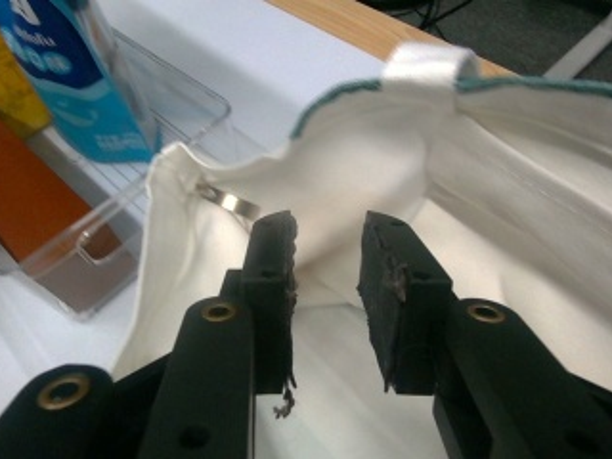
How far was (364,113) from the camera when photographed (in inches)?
6.71

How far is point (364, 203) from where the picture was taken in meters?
0.21

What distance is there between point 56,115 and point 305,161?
20.6cm

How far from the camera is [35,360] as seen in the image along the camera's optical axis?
0.817ft

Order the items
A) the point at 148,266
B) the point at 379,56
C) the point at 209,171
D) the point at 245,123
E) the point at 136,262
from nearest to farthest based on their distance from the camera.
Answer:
the point at 148,266
the point at 209,171
the point at 136,262
the point at 245,123
the point at 379,56

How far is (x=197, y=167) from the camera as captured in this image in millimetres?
193

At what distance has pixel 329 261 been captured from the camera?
0.24 m

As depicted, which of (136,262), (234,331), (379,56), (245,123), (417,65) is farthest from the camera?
(379,56)

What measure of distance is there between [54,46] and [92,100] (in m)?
0.04

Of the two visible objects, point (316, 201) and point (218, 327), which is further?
point (316, 201)

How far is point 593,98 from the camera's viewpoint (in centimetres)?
12.2

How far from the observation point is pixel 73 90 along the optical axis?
0.830 feet

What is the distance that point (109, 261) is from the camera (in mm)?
244

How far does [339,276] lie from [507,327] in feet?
0.59

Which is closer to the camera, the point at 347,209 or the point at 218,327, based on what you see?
the point at 218,327

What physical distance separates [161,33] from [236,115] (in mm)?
153

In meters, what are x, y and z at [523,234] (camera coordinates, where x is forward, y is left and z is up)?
(0.193, -0.098, -0.002)

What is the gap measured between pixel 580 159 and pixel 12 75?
14.52 inches

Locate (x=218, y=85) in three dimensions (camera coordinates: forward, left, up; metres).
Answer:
(0.380, 0.081, 0.134)

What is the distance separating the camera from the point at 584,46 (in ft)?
4.35

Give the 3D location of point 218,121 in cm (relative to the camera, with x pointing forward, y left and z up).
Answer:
(24.2, 5.1, 6.4)

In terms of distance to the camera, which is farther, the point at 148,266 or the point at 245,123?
the point at 245,123

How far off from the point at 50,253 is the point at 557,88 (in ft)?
0.74
